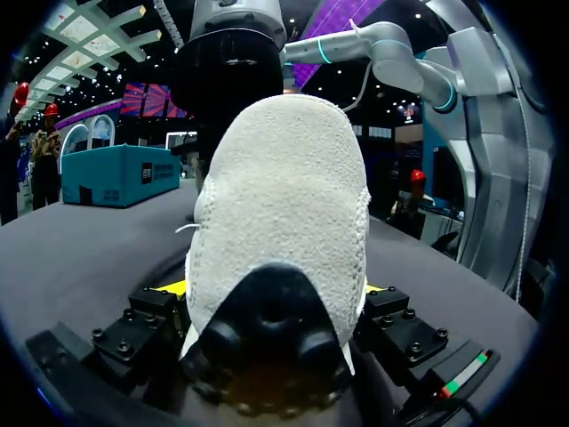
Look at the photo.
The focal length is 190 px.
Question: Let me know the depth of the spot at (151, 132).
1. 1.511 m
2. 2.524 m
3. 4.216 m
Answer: 3.

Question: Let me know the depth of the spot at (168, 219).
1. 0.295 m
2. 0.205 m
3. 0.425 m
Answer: 1.

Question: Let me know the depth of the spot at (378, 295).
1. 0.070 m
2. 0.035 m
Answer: 1.

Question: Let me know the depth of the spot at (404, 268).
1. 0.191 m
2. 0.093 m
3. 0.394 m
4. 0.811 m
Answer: 1.

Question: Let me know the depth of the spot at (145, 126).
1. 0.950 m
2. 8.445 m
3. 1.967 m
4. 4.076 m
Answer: 4.

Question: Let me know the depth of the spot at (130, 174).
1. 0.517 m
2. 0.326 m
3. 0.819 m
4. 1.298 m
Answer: 2.

